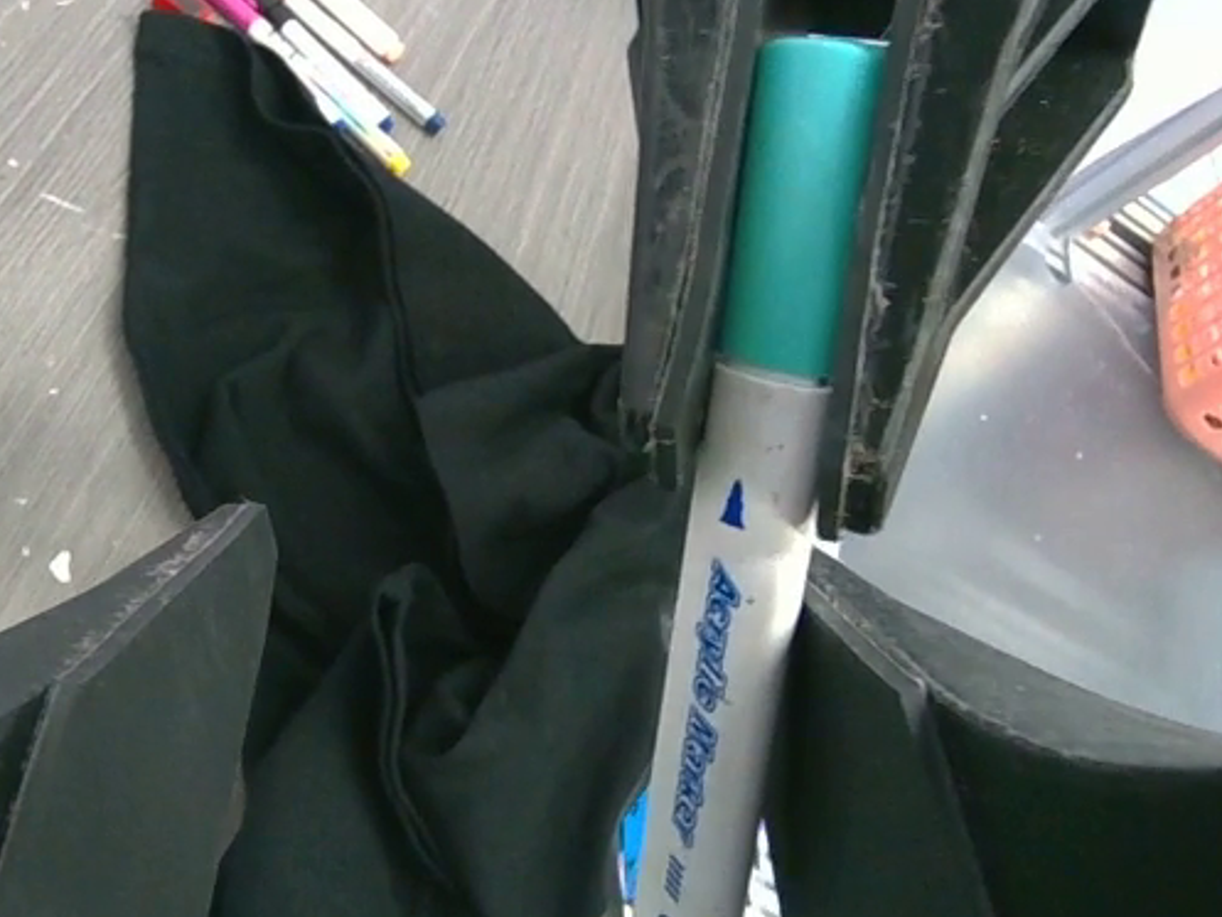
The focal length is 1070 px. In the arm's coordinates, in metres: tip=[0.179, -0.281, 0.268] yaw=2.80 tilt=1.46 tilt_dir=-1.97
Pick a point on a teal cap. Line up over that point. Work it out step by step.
Teal cap: pixel (817, 72)
Spot straight below the gripper: (490, 536)
Error right in the picture: about -0.007 m, after correcting for the viewing angle (in raw pixels, the point is right of the landing spot)
Error up in the picture: about 0.007 m
Picture right, in the arm's axes = (cos(yaw), sin(yaw)) = (cos(2.80), sin(2.80)) = (-0.942, 0.335)
Picture up, in the arm's axes = (-sin(yaw), cos(yaw)) = (-0.335, -0.942)
Move = error right * picture right + error up * picture up = -0.007 * (-0.942, 0.335) + 0.007 * (-0.335, -0.942) = (0.004, -0.009) m
New position = tip + move = (0.179, -0.281) + (0.004, -0.009) = (0.183, -0.290) m
Length of the move = sqrt(0.004^2 + (-0.009)^2) = 0.010 m
Lined up already (within 0.02 m)? 0.010 < 0.02, so yes
